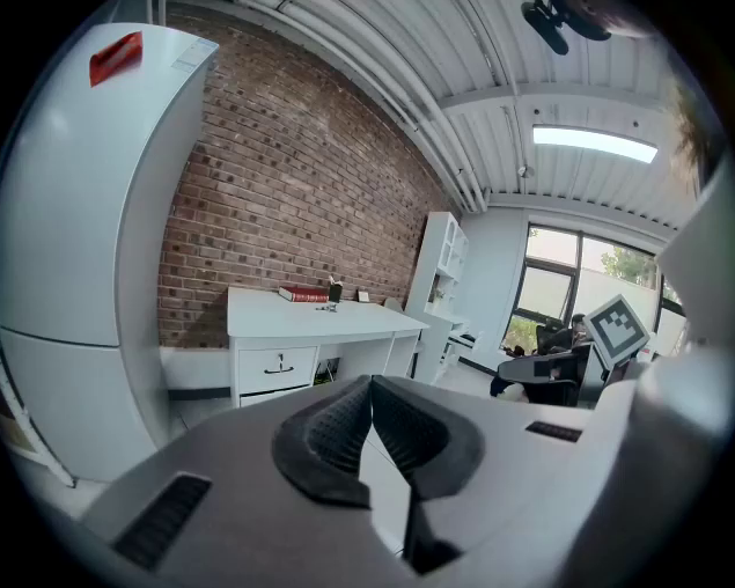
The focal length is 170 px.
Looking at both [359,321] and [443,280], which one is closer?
[359,321]

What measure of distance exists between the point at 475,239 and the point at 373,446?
3043 mm

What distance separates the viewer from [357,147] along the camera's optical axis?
1111 millimetres

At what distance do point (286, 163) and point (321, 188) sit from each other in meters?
0.273

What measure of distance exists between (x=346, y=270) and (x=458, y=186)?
214.9cm

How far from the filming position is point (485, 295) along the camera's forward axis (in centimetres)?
241.3

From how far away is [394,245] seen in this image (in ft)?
5.522

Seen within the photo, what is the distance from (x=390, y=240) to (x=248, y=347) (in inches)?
57.62

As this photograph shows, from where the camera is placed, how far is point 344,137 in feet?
3.337

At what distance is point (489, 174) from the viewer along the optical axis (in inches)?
76.09

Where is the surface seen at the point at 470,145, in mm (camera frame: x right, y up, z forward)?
(1262, 1819, 1560)

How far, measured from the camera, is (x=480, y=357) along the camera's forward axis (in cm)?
239.7

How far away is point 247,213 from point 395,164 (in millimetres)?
1355

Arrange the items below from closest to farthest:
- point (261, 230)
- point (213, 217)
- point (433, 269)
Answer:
point (213, 217) → point (261, 230) → point (433, 269)

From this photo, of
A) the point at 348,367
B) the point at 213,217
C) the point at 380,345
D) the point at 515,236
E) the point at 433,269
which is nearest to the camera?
the point at 213,217

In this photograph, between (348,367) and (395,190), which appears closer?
(348,367)

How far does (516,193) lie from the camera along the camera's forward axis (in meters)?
2.066

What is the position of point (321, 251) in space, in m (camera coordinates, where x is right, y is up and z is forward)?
(-0.323, 0.295, 1.175)

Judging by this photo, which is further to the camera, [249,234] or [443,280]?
[443,280]

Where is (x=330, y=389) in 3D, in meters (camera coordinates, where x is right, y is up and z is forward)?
(-0.021, -0.053, 0.089)

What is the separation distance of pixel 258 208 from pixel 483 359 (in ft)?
10.673

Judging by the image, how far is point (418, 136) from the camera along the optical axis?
53.29 inches

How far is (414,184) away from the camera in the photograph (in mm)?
1676
